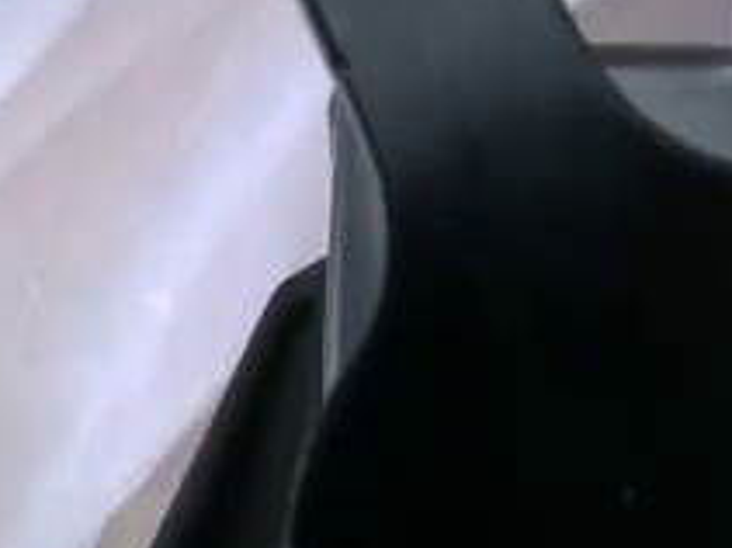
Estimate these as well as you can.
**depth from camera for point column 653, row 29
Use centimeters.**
22.4 centimeters

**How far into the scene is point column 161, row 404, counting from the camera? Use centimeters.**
22.3 centimeters

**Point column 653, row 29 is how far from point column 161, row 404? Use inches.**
4.8 inches

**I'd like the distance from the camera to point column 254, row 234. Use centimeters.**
22.0 centimeters

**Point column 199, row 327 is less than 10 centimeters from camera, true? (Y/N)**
N

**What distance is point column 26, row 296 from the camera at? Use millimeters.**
209 millimeters

